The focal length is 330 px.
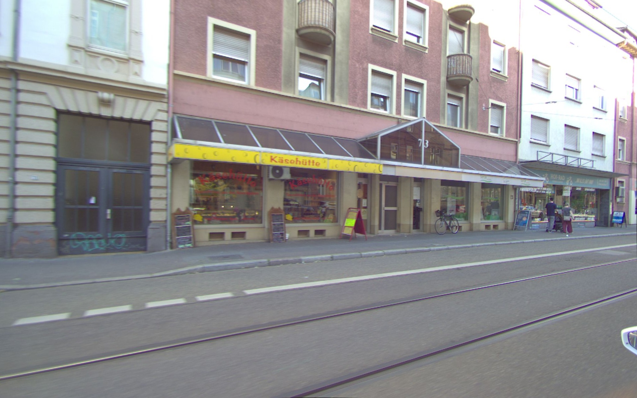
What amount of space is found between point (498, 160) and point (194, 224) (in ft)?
50.5

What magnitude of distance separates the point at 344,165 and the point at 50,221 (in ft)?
26.6

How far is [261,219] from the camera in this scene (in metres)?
11.2

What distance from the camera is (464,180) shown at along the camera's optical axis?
677 inches

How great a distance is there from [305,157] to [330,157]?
34.6 inches

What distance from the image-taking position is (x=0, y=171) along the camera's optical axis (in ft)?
25.1

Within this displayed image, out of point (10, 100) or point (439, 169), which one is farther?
point (439, 169)

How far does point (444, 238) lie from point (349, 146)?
499cm

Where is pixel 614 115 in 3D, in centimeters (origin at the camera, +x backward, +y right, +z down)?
(-2577, 2315, -648)

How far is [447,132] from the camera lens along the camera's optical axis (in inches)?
617

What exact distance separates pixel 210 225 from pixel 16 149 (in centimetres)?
490

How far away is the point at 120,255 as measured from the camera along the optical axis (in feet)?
27.6

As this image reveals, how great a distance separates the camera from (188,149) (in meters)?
8.26

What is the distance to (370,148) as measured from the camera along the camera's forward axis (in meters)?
12.1

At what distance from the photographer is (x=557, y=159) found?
759 inches

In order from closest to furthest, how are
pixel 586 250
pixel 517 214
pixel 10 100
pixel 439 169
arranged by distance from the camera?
pixel 10 100
pixel 586 250
pixel 439 169
pixel 517 214

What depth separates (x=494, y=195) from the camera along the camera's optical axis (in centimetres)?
1818

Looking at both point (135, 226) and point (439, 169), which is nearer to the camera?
point (135, 226)

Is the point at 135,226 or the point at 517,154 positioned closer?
the point at 135,226

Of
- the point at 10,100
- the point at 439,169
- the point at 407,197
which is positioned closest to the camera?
the point at 10,100

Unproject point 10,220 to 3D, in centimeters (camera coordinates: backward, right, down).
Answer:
(-768, -731, 43)

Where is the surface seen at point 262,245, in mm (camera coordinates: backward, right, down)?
(-9612, -1709, 1256)

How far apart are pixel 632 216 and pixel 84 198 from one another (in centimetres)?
4097
